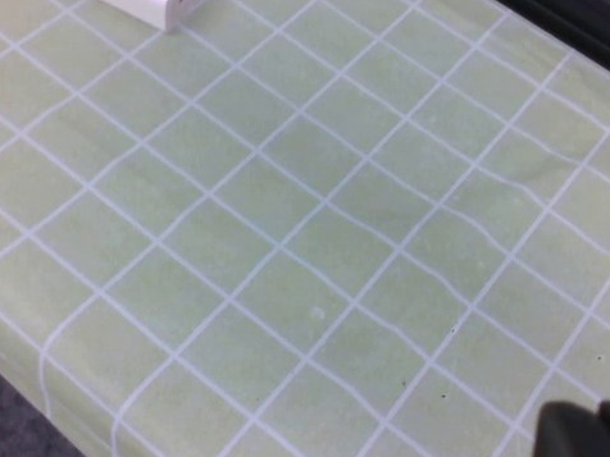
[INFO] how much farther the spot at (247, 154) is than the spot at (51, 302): 6.3cm
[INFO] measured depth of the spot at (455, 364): 39.1cm
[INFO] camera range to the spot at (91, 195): 40.6cm
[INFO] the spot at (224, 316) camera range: 38.4cm
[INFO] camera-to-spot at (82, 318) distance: 37.2cm
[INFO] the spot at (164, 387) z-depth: 36.1cm
